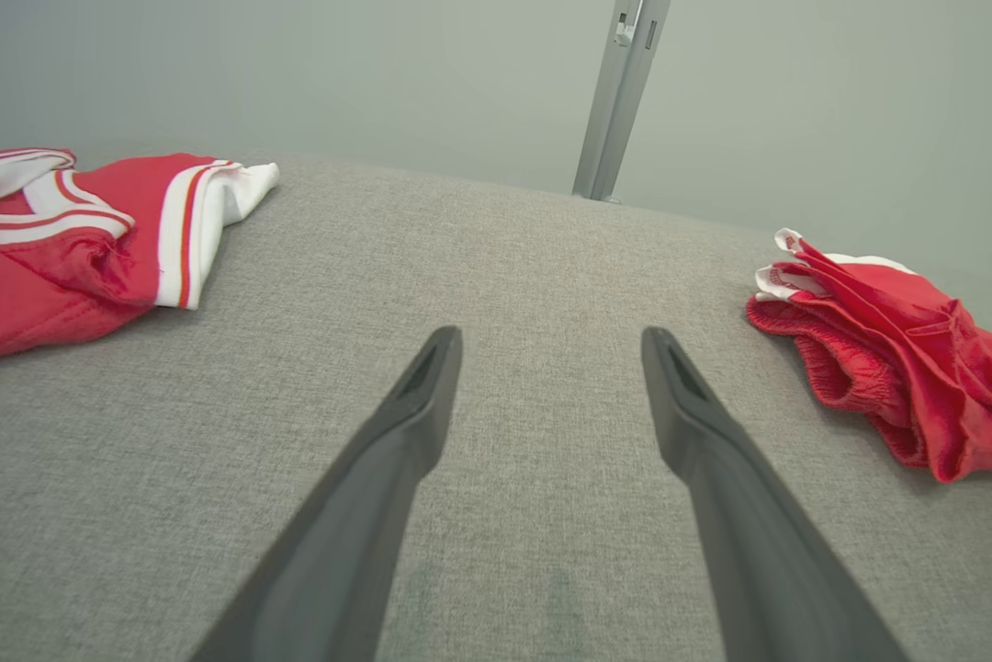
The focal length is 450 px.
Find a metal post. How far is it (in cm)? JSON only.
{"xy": [615, 102], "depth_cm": 67.2}
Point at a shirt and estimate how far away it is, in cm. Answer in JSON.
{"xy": [61, 240], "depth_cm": 19.2}
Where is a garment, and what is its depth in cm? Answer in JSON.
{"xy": [914, 368], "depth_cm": 21.3}
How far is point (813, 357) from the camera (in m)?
0.25
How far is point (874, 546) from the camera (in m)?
0.19
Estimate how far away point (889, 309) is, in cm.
23.6
